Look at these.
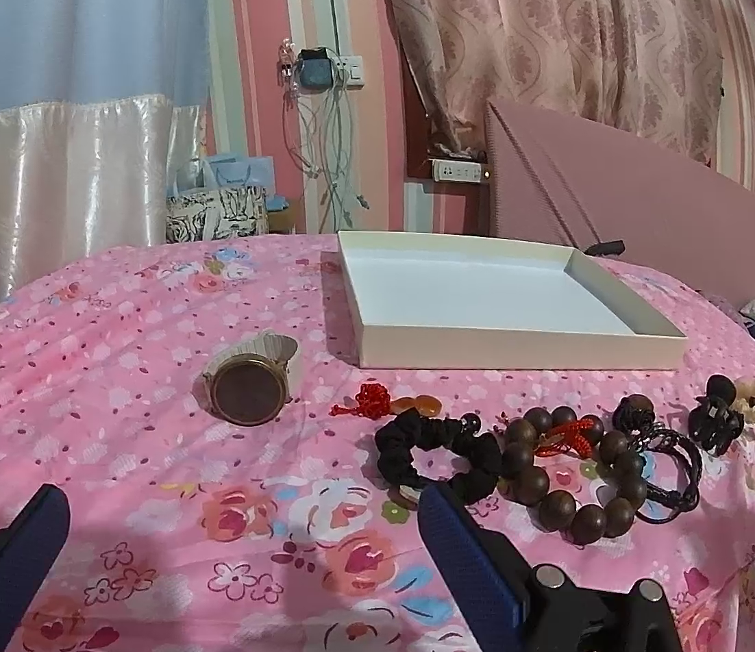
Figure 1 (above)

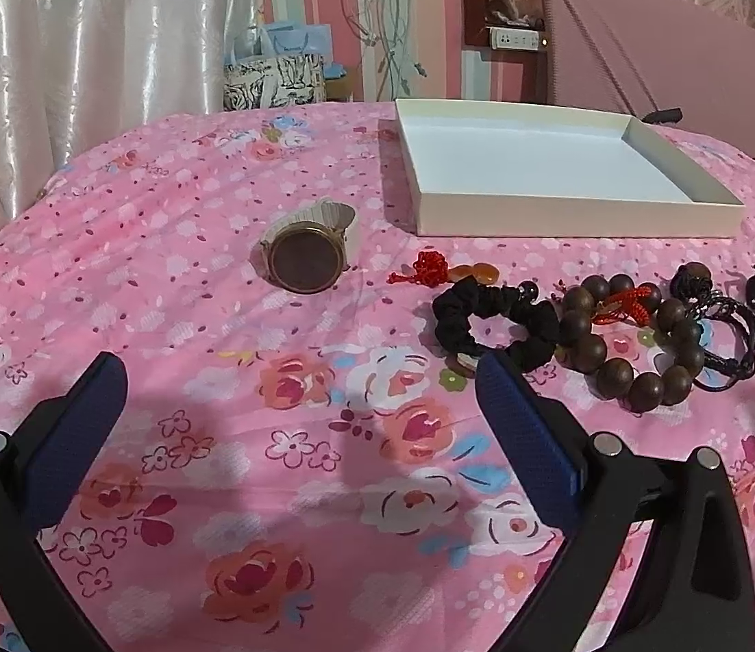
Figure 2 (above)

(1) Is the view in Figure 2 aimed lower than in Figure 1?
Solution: yes
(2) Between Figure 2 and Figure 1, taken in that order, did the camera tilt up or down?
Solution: up
